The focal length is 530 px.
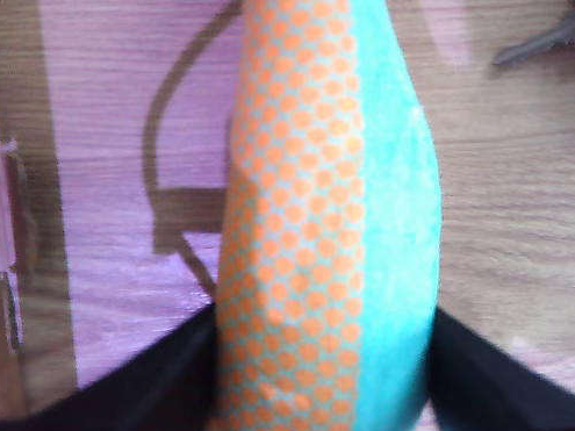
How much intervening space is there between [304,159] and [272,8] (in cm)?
3.4

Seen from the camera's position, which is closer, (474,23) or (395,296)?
(395,296)

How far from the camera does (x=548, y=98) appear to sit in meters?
0.144

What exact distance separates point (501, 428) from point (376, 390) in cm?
2.7

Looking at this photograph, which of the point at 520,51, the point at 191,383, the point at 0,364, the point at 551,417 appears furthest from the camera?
the point at 0,364

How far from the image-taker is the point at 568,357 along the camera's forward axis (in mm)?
153

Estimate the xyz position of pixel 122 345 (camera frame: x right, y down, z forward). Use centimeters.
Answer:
(-5.1, 4.1, 16.9)

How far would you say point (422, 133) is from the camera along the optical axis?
4.59 inches

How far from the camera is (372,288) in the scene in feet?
0.344

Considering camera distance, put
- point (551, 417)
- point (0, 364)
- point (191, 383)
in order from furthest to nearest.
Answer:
point (0, 364) → point (191, 383) → point (551, 417)

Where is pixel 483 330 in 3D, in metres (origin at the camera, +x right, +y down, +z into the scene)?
(0.058, 0.034, 0.155)

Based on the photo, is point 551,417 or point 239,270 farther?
point 239,270

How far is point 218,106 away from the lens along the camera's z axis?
6.08 inches

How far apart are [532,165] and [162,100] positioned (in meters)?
0.108

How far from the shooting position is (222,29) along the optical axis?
0.496 ft

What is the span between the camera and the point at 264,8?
11.3 cm

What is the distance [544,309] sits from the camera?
0.498ft

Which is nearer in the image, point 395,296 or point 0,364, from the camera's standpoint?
point 395,296

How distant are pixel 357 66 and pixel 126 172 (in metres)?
0.084

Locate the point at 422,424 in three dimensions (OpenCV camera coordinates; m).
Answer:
(0.041, 0.064, 0.161)

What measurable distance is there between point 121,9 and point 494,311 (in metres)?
0.139

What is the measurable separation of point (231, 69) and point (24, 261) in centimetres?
8.8

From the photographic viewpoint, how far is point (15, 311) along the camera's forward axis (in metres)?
0.171
